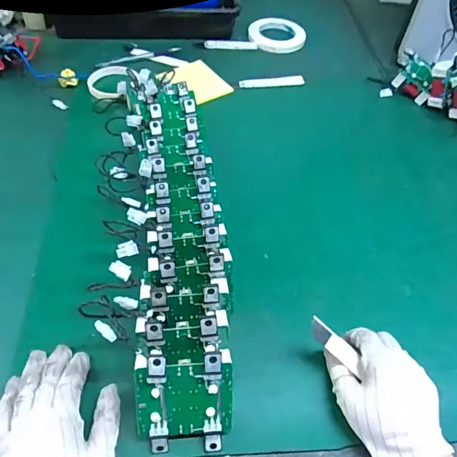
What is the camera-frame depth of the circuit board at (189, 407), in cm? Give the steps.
Edge pixels: (207, 354), (207, 453)
Real span across the view ≈ 8.8 cm
Span in the image = 453 − 354 = 99 px
Focal length ≈ 420 px
Distance from the camera = focal length × real span / span in the image = 420 × 8.8 / 99 = 37.3 cm
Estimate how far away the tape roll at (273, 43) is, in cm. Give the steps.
Edge pixels: (247, 31), (306, 40)
Real span across the view ≈ 12.2 cm
Span in the image = √((306 − 247)² + (40 − 31)²) = 60 px
Distance from the camera = focal length × real span / span in the image = 420 × 12.2 / 60 = 85.4 cm
